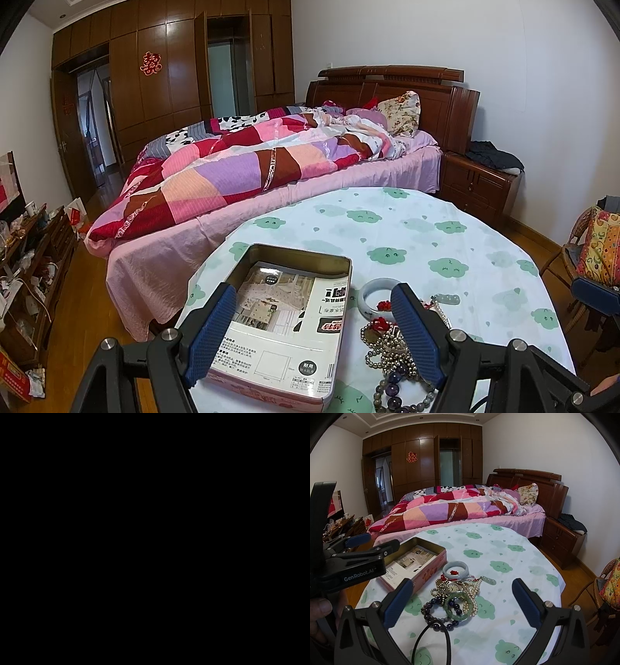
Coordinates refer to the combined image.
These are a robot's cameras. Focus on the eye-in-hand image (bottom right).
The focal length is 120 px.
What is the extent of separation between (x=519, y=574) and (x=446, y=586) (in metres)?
0.21

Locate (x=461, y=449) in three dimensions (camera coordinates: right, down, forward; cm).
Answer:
(-0.3, -262.5, 248.4)

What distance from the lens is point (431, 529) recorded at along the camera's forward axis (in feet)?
1.84

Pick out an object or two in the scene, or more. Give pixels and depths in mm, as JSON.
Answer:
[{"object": "worktop", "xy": [513, 568], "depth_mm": 335}]

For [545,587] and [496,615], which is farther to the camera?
[545,587]

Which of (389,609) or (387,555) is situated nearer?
(389,609)

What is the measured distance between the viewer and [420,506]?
101.4 cm

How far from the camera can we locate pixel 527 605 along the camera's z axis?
0.237 feet

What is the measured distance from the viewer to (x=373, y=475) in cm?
255.3

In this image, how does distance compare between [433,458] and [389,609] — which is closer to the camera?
[389,609]

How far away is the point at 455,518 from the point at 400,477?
2753mm

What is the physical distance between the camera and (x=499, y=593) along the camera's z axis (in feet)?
0.87

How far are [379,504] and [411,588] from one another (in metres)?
4.42

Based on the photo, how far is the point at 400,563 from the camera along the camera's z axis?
351 mm

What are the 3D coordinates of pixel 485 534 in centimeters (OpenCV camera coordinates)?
(10.4, -5.0, 51.4)

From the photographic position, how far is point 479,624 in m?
0.20

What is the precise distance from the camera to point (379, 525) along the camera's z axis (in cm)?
86.0

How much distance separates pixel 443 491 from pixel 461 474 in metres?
1.45
